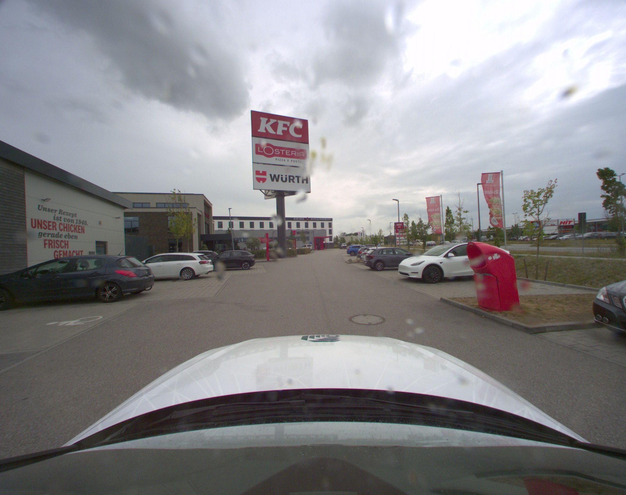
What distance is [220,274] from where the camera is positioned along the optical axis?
1479 cm

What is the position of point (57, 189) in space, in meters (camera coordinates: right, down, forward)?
(-14.13, -3.04, 12.73)

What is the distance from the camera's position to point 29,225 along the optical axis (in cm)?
1106

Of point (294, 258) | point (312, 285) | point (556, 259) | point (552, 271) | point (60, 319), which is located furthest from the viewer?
point (294, 258)

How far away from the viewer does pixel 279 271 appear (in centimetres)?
1596

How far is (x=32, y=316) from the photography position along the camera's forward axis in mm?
5753

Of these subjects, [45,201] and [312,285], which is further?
[45,201]

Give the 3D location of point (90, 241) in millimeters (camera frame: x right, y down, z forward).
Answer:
(-14659, -302, 15163)

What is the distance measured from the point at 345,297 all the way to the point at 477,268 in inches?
137

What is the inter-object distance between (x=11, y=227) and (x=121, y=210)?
30.8 feet

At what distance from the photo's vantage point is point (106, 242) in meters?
16.9

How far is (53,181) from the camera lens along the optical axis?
12.5m

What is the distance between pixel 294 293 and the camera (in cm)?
812

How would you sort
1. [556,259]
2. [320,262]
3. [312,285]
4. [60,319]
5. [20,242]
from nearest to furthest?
1. [60,319]
2. [312,285]
3. [20,242]
4. [556,259]
5. [320,262]

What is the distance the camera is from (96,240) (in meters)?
15.8

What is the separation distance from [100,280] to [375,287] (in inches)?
354

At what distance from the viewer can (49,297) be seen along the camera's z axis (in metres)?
6.90

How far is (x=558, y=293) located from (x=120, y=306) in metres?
12.5

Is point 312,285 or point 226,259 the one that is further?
point 226,259

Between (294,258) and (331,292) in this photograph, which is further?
(294,258)

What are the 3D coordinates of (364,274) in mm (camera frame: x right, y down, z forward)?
(2566, 1542, 12685)

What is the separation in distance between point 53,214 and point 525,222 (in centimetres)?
2645

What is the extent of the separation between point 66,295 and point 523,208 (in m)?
21.0
